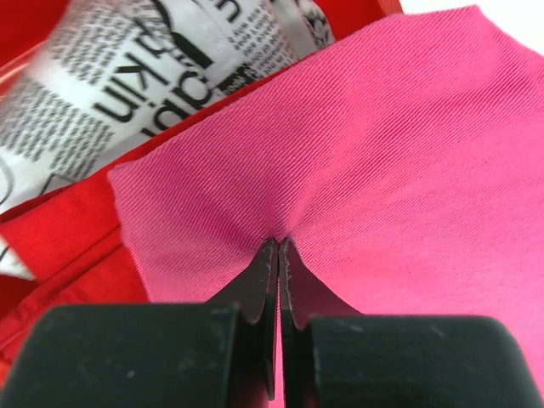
I'd like the distance from the camera to the pink cloth at pixel (x=408, y=153). Use cm. Leave out the unit. -> 14.7
how far sideways is the pink cloth at pixel (x=408, y=153) from the tool tip
Use cm. -> right: 5.7
